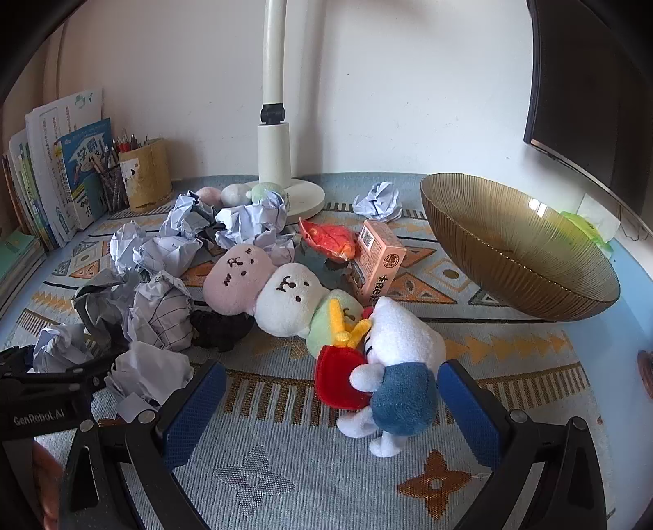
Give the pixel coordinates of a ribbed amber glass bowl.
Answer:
(519, 253)

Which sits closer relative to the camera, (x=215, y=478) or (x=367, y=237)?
(x=215, y=478)

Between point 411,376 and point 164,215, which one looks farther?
point 164,215

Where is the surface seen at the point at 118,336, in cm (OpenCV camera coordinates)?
(-17.6, 5.4, 15.3)

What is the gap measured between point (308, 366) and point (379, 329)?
0.057 meters

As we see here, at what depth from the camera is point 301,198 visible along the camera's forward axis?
1.100 feet

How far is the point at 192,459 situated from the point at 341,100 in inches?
17.95

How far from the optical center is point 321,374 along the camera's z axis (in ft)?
0.373

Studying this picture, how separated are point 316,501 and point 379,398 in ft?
0.218

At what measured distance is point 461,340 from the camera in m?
0.172

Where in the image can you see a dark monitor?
(590, 80)

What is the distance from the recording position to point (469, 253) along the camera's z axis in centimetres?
17.6

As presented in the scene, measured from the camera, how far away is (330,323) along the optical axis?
0.448 ft

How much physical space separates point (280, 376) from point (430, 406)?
3.66 inches

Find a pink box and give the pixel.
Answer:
(378, 255)

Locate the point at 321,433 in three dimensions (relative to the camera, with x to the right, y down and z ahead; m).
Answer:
(-0.003, 0.093, 0.118)

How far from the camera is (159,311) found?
147 millimetres

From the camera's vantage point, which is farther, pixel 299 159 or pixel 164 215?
pixel 299 159

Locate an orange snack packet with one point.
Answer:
(327, 238)

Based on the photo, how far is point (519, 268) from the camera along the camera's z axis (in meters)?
0.135

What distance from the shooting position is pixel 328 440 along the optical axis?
11.5cm
